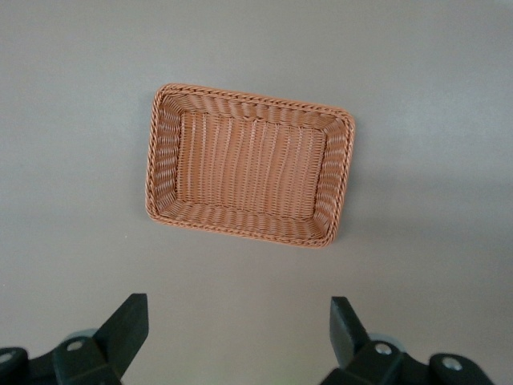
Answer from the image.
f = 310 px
What's the forward offset of the brown basket at [159, 160] from the fingertips along the tool axis in cm? Number only.
40.0

What's the horizontal offset of the brown basket at [159, 160] from the tool tip in this view in cm? Number only. Positive means right.
-16.8

